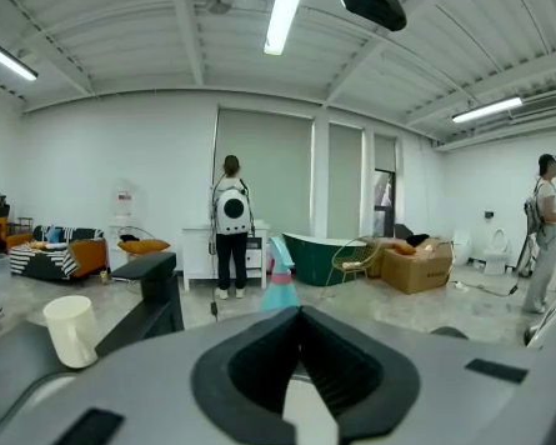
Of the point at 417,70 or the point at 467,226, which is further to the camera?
the point at 467,226

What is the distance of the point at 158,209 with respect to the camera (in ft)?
7.909

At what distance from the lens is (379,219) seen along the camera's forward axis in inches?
131.83

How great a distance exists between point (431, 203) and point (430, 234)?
0.675 metres

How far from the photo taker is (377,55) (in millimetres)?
1391

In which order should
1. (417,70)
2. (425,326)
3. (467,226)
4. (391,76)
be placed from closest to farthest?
(425,326), (417,70), (391,76), (467,226)

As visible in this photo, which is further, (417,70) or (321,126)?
(321,126)

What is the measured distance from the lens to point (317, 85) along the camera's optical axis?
2.346 m

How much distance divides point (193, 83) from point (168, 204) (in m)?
1.713

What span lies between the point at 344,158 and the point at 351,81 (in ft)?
3.945

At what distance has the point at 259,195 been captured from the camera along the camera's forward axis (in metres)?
2.758

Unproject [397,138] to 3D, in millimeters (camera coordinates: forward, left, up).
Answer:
(3014, -2290, 1635)

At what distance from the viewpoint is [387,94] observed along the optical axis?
2.243m

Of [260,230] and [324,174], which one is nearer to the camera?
[260,230]

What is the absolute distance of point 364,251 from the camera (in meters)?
2.244

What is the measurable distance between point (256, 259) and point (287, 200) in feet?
3.518

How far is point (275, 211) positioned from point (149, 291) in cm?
262.4

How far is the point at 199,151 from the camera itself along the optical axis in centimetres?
247.3

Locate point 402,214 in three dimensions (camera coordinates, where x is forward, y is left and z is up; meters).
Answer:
(3.081, -2.328, 0.141)

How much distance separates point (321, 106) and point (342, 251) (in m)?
2.269

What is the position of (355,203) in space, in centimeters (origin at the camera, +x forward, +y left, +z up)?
(303.8, -131.9, 33.0)

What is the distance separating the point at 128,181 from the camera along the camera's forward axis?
90.10 inches

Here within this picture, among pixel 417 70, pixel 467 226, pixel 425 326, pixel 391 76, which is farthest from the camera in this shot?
pixel 467 226
